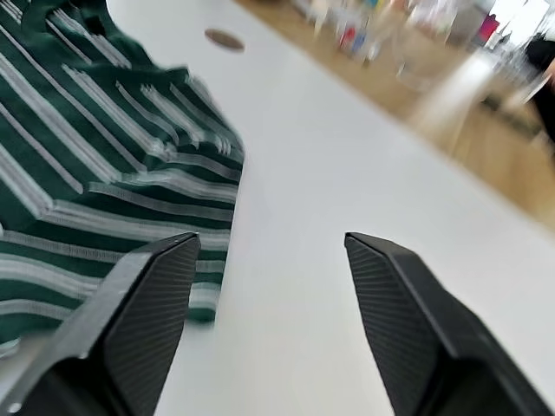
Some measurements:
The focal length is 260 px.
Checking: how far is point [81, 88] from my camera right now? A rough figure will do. ~7 inches
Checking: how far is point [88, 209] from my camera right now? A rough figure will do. ~5 inches
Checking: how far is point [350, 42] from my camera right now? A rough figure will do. ~18 inches
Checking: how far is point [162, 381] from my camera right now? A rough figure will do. ~3 inches
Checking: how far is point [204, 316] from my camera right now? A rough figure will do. ~5 inches
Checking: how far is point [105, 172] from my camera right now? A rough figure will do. ~6 inches
